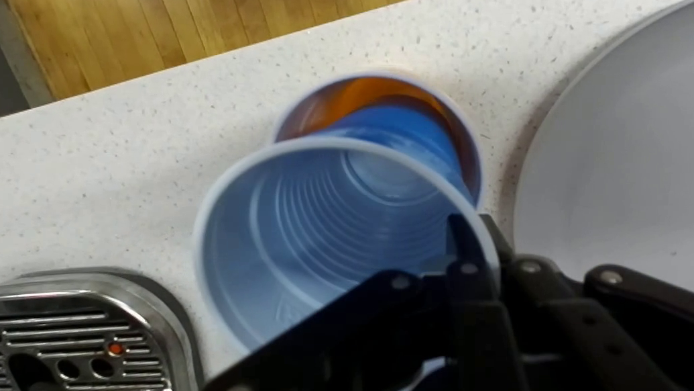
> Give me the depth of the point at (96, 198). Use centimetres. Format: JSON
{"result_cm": 38.6}
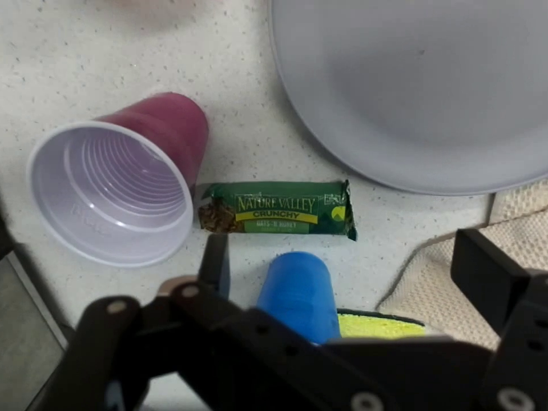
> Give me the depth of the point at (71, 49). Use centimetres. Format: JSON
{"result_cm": 30.2}
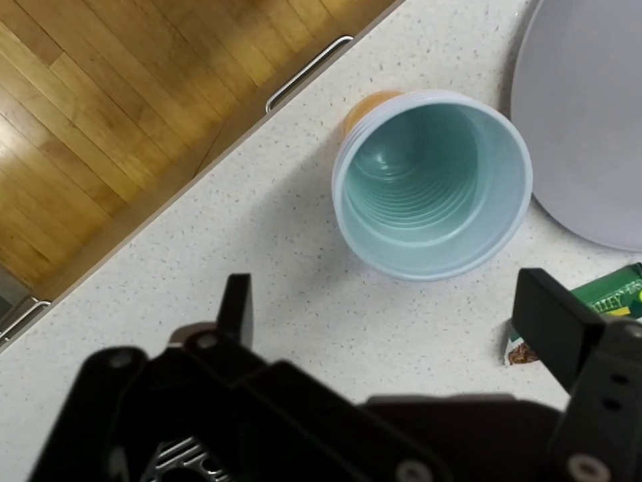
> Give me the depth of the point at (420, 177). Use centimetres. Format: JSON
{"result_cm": 33.8}
